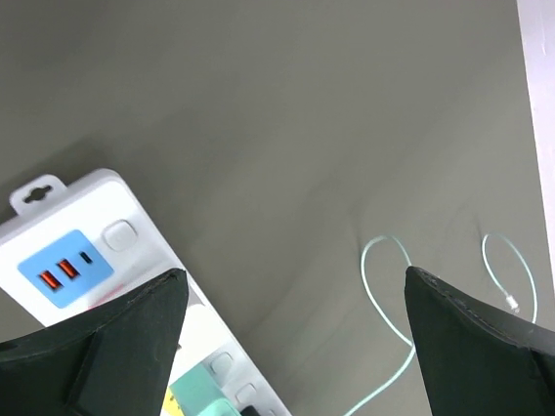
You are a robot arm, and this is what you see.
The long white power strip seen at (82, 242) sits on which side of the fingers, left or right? left
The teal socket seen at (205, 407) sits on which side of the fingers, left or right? left
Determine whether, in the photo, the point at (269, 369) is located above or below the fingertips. below
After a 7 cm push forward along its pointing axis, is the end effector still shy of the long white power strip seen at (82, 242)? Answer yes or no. no
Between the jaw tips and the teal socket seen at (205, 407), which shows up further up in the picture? the jaw tips
